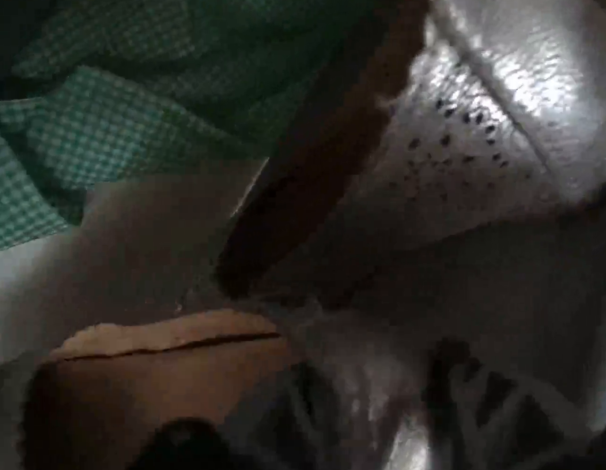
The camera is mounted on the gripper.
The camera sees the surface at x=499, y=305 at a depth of 12cm.
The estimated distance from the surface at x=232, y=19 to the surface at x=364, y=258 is 22cm.
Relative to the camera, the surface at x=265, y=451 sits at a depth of 8cm.
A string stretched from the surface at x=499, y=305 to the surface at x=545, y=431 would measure 5cm.
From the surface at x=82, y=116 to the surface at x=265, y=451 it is 24cm.
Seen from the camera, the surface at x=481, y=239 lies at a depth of 13cm.
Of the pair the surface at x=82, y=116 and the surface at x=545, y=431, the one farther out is the surface at x=82, y=116.
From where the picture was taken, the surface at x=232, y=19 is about 30cm away.
